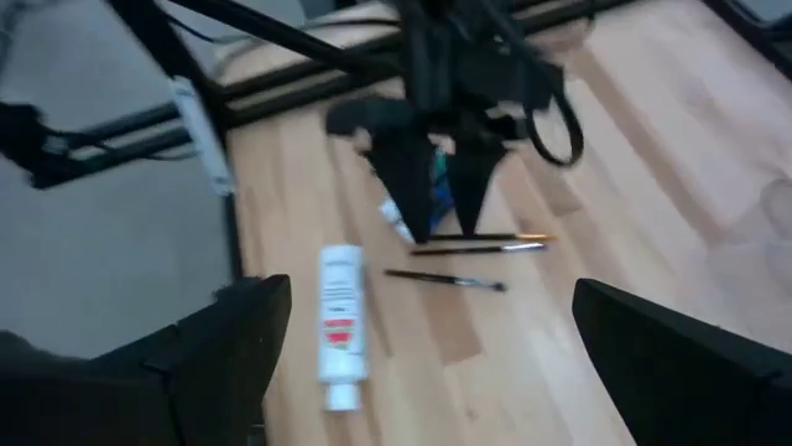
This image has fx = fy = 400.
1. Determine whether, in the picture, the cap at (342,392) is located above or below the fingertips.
below
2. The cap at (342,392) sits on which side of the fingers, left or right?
left
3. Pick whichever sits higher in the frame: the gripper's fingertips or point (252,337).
the gripper's fingertips
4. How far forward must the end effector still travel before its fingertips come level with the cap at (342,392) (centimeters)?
19.8 centimeters
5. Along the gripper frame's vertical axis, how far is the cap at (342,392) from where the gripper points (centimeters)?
22.1 centimeters down
